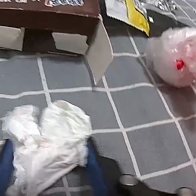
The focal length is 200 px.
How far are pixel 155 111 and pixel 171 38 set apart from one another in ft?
0.201

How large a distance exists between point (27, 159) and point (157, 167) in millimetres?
90

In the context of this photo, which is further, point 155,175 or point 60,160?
point 155,175

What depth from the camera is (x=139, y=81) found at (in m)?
0.174

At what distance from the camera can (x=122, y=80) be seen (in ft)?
0.560

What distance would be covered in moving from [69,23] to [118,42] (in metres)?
0.073

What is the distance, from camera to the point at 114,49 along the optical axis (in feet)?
0.620

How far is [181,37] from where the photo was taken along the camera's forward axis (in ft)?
0.494

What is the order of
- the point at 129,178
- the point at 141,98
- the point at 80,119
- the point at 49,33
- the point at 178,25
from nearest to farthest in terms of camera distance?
1. the point at 129,178
2. the point at 80,119
3. the point at 49,33
4. the point at 141,98
5. the point at 178,25

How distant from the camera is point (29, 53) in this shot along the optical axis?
16.1 centimetres

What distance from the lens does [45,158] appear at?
96 mm

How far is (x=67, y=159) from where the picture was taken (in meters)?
0.102

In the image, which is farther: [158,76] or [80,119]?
[158,76]

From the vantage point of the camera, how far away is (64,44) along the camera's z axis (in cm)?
15.1

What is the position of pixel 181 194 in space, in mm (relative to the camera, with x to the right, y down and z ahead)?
(39, 41, 75)

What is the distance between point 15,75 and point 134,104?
3.86 inches

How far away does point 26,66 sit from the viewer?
0.153 metres

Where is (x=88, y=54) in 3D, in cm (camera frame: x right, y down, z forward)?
(-0.7, -3.5, 16.2)

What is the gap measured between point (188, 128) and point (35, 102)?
127 millimetres

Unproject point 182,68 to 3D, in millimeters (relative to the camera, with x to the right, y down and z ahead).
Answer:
(71, -24, 154)

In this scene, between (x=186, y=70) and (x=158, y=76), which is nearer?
(x=186, y=70)

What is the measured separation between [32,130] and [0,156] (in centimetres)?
2.4

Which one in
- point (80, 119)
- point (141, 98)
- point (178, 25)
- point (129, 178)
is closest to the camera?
point (129, 178)
